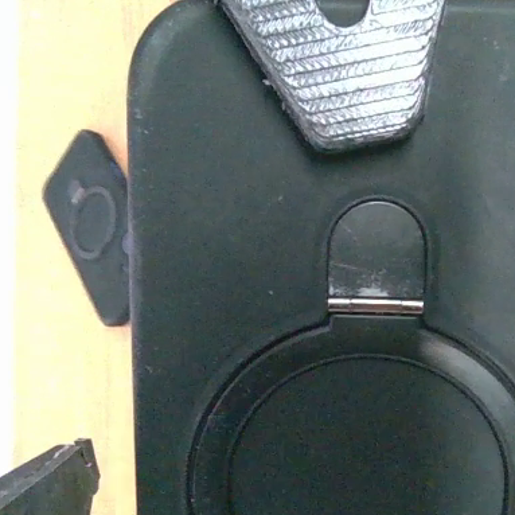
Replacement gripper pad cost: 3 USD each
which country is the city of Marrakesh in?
Morocco
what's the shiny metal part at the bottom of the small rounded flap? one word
Hinge
how much to move the arm left or right and up or down so it lines up with the black phone case at pixel (386, 226)
Use millimeters. No need to be exact.
Shift 8 mm to the right and 46 mm up.
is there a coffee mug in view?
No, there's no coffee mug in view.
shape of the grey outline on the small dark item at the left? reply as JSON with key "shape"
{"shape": "circle"}
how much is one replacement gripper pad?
3 USD
